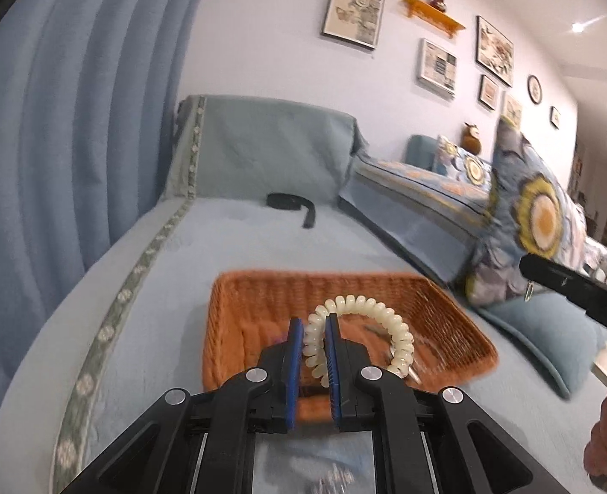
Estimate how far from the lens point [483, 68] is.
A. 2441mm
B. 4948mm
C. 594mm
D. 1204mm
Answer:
D. 1204mm
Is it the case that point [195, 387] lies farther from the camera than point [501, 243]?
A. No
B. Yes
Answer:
A. No
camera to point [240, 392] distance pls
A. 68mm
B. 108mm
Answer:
A. 68mm
